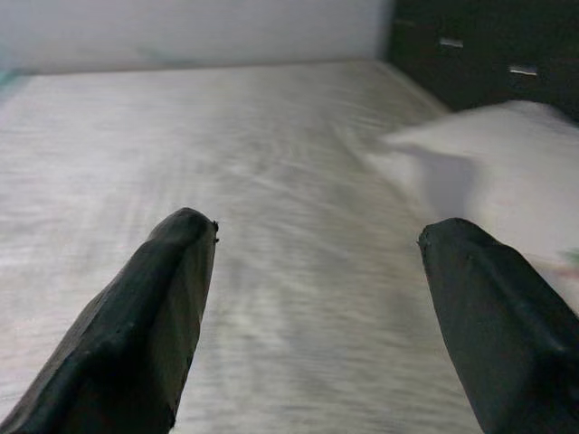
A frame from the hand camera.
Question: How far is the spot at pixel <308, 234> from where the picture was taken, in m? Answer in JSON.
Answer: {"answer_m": 0.621}

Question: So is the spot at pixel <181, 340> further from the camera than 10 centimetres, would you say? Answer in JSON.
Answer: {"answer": false}

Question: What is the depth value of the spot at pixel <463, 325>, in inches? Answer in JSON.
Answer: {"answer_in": 3.2}

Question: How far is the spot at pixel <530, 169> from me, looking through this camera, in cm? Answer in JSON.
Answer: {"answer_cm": 49.9}

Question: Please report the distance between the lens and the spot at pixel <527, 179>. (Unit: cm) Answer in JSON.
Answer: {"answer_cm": 49.0}

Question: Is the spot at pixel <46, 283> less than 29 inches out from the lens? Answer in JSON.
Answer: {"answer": true}

